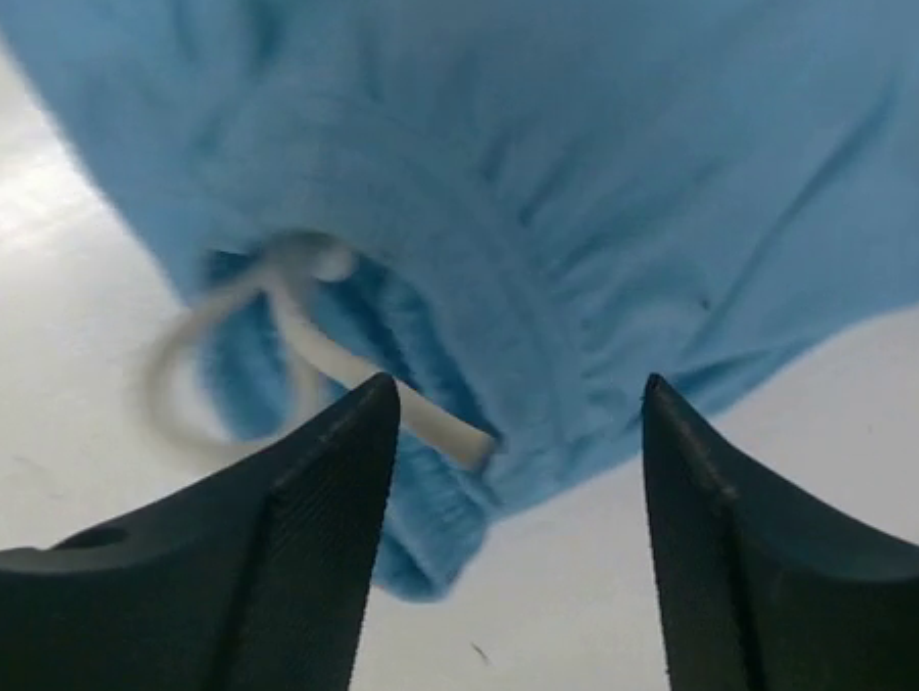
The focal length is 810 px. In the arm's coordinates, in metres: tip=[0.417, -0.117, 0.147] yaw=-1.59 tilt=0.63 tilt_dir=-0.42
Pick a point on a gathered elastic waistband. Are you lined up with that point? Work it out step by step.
Gathered elastic waistband: at (487, 291)
Where the gripper would land if lowered vertically: (433, 248)
Gap right in the image ≈ 0.016 m
Gap up in the image ≈ -0.016 m
Image right, in the arm's axes = (cos(yaw), sin(yaw)) = (cos(-1.59), sin(-1.59)) = (-0.019, -1.000)
Image up, in the arm's axes = (-sin(yaw), cos(yaw)) = (1.000, -0.019)
Move = gap right · image right + gap up · image up = 0.016 · (-0.019, -1.000) + (-0.016) · (1.000, -0.019) = (-0.016, -0.016) m
Goal = tip + move = (0.417, -0.117) + (-0.016, -0.016) = (0.401, -0.133) m
Length of the move = √((-0.016)² + (-0.016)²) = 0.023 m
Lined up (within 0.02 m)? 0.023 ≥ 0.02, so no
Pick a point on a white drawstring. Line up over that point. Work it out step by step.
White drawstring: at (282, 321)
Where the gripper would land if lowered vertically: (433, 248)
Gap right in the image ≈ -0.047 m
Gap up in the image ≈ -0.021 m
Image right, in the arm's axes = (cos(yaw), sin(yaw)) = (cos(-1.59), sin(-1.59)) = (-0.019, -1.000)
Image up, in the arm's axes = (-sin(yaw), cos(yaw)) = (1.000, -0.019)
Move = gap right · image right + gap up · image up = -0.047 · (-0.019, -1.000) + (-0.021) · (1.000, -0.019) = (-0.020, 0.047) m
Goal = tip + move = (0.417, -0.117) + (-0.020, 0.047) = (0.397, -0.070) m
Length of the move = √((-0.020)² + 0.047²) = 0.051 m
Already lined up (within 0.02 m)? 0.051 ≥ 0.02, so no
